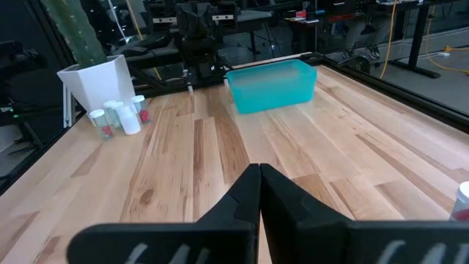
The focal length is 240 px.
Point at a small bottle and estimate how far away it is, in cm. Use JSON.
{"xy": [97, 114], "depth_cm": 46.3}
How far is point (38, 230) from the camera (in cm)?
29.2
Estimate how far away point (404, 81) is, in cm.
256.8
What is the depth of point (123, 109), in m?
0.473
